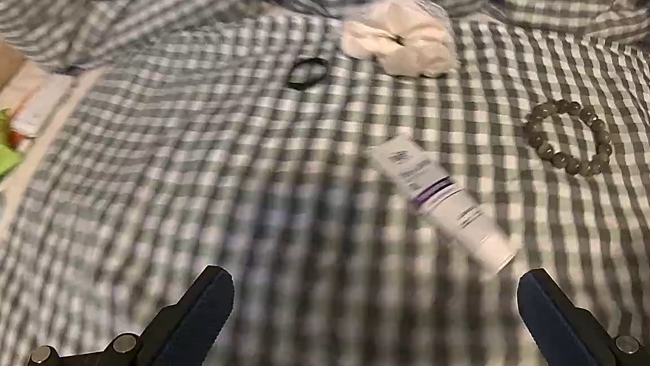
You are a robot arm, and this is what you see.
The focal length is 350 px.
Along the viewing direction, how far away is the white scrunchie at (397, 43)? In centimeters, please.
26.6 centimeters
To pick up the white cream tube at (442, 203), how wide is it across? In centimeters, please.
3.0 centimeters
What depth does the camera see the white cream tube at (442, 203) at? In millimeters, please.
197 millimeters
